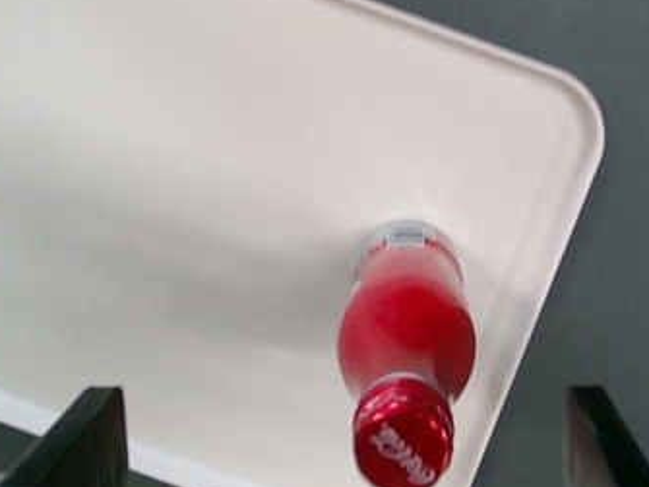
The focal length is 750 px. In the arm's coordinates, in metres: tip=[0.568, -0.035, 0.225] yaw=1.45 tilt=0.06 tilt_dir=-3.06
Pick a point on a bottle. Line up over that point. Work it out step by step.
Bottle: pixel (407, 356)
Where the gripper would land: (372, 217)
Gap right in the image ~ 0.015 m
Gap up in the image ~ -0.018 m
Image right, in the arm's axes = (cos(yaw), sin(yaw)) = (cos(1.45), sin(1.45)) = (0.121, 0.993)
Image up, in the arm's axes = (-sin(yaw), cos(yaw)) = (-0.993, 0.121)
Move = gap right * image right + gap up * image up = 0.015 * (0.121, 0.993) + (-0.018) * (-0.993, 0.121) = (0.020, 0.013) m
New position = tip + move = (0.568, -0.035) + (0.020, 0.013) = (0.588, -0.022) m
Distance to move = sqrt(0.020**2 + 0.013**2) = 0.024 m
Lined up already (within 0.02 m)? 0.024 >= 0.02, so no
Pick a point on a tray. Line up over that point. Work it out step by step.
Tray: pixel (47, 181)
Where the gripper would land: (372, 217)
Gap right in the image ~ -0.162 m
Gap up in the image ~ 0.021 m
Image right, in the arm's axes = (cos(yaw), sin(yaw)) = (cos(1.45), sin(1.45)) = (0.121, 0.993)
Image up, in the arm's axes = (-sin(yaw), cos(yaw)) = (-0.993, 0.121)
Move = gap right * image right + gap up * image up = -0.162 * (0.121, 0.993) + 0.021 * (-0.993, 0.121) = (-0.040, -0.158) m
New position = tip + move = (0.568, -0.035) + (-0.040, -0.158) = (0.528, -0.193) m
Distance to move = sqrt((-0.040)**2 + (-0.158)**2) = 0.163 m
Lined up already (within 0.02 m)? 0.163 >= 0.02, so no
